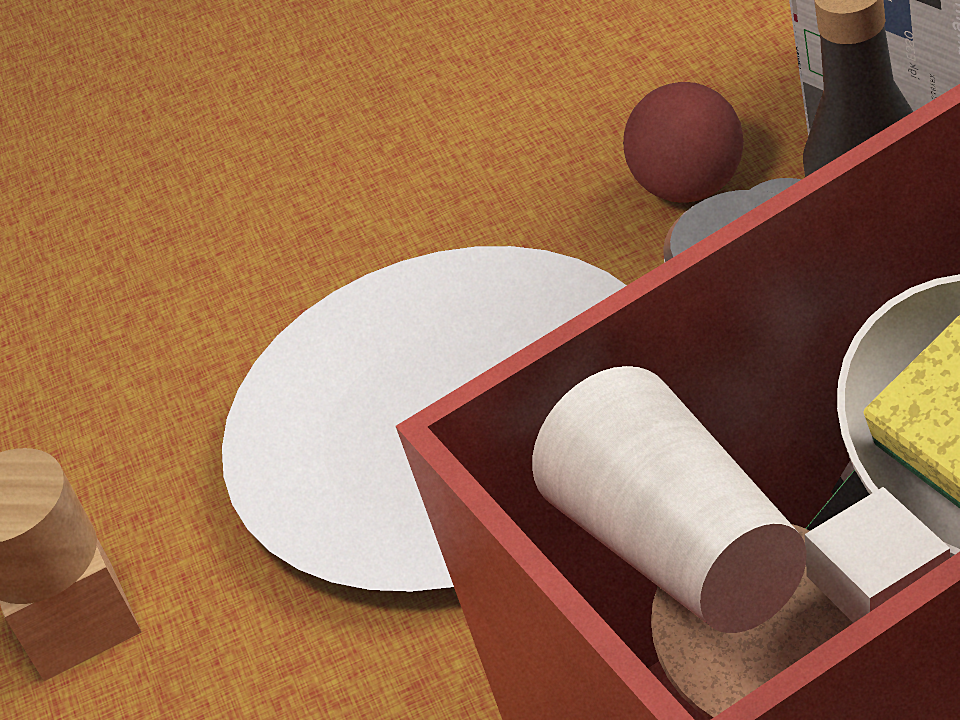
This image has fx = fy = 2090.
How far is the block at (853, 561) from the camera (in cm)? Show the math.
True size ~ 4.5 cm
Edges: (817, 586), (917, 519)
Apparent size = sqrt((917 - 817)**2 + (586 - 519)**2) = 120 px
Distance from the camera = focal length * true size / apparent size = 2090 * 4.5 / 120 = 78.4 cm
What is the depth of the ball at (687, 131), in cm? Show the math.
True size ~ 6.7 cm
Edges: (656, 195), (709, 88)
Apparent size = sqrt((709 - 656)**2 + (195 - 88)**2) = 119 px
Distance from the camera = focal length * true size / apparent size = 2090 * 6.7 / 119 = 117.7 cm
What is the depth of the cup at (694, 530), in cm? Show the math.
True size ~ 11.7 cm
Edges: (562, 398), (776, 612)
Apparent size = sqrt((776 - 562)**2 + (612 - 398)**2) = 303 px
Distance from the camera = focal length * true size / apparent size = 2090 * 11.7 / 303 = 80.7 cm
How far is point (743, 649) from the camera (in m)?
0.798
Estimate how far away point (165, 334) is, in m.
1.222
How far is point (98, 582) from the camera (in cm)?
103.1
